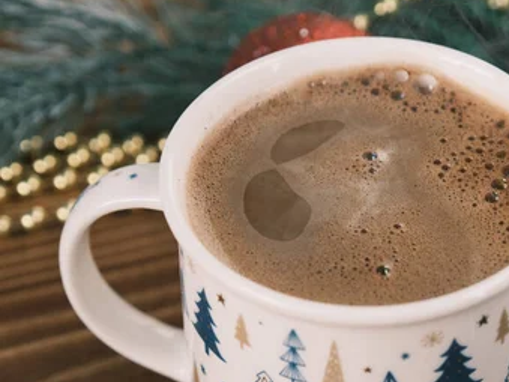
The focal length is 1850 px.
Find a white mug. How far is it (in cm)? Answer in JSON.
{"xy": [340, 363], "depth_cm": 38.1}
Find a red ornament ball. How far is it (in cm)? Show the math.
Location: (289, 35)
Edges: (227, 62), (347, 20)
Apparent span = sqrt((347 - 227)^2 + (62 - 20)^2) = 127 px
Actual span: about 3.1 cm
Depth = focal length * actual span / apparent span = 1850 * 3.1 / 127 = 45.2 cm
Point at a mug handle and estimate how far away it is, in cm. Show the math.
Location: (99, 294)
Edges: (96, 182), (144, 366)
Apparent span = sqrt((144 - 96)^2 + (366 - 182)^2) = 190 px
Actual span: about 4.5 cm
Depth = focal length * actual span / apparent span = 1850 * 4.5 / 190 = 43.8 cm
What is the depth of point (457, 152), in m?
0.42
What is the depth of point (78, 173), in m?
0.52
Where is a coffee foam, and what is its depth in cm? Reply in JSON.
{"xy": [371, 187], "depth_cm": 41.4}
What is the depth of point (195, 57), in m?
0.51
